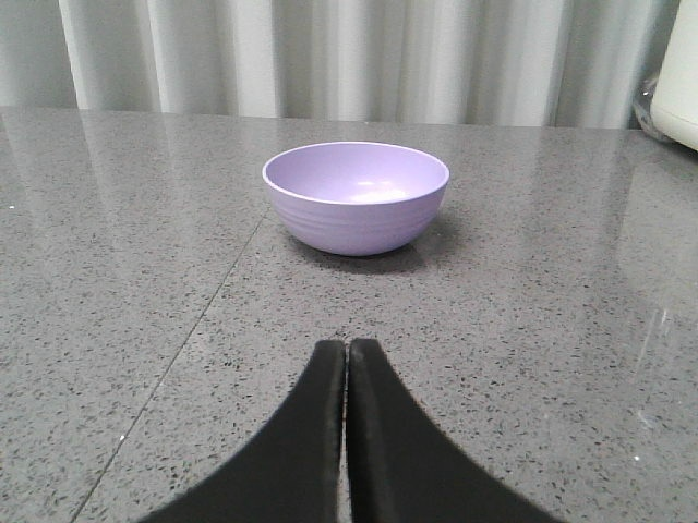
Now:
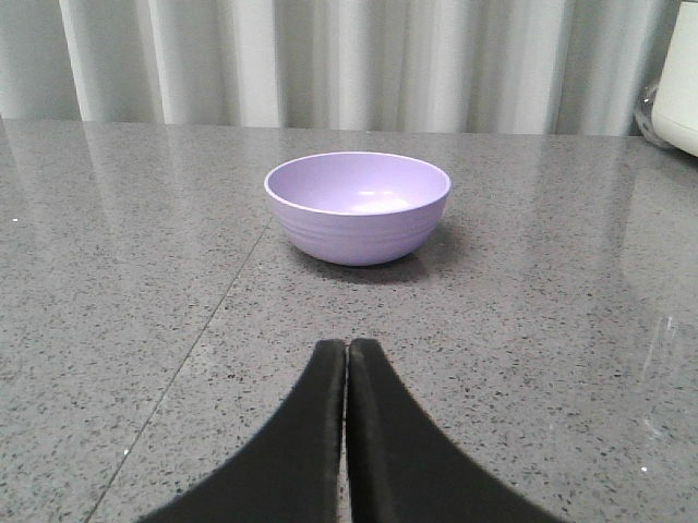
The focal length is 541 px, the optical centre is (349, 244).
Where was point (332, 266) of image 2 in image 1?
[329, 256]
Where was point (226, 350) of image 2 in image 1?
[223, 338]
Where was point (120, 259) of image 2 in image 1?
[117, 247]
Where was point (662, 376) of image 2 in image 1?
[657, 367]
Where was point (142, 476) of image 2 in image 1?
[138, 462]
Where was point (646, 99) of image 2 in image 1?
[645, 92]
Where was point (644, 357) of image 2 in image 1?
[639, 349]
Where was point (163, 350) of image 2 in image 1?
[159, 337]
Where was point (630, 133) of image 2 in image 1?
[629, 126]
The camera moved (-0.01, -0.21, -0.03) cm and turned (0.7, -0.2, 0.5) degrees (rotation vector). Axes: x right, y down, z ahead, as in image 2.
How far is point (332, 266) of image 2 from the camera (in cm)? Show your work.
Same point in image 1: (329, 256)
Lens distortion: small
Without the rotation = (329, 256) rotated by (-0.7, 0.2, -0.5) degrees = (331, 263)
Parallax in y = 263 - 266 = -3 px, too small to triangulate
Depth by eye ≈ 38.7 cm
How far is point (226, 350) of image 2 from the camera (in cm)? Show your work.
Same point in image 1: (223, 338)
Lens distortion: small
Without the rotation = (223, 338) rotated by (-0.7, 0.2, -0.5) degrees = (226, 346)
Parallax in y = 346 - 350 = -4 px, too small to triangulate
Depth by eye ≈ 30.0 cm
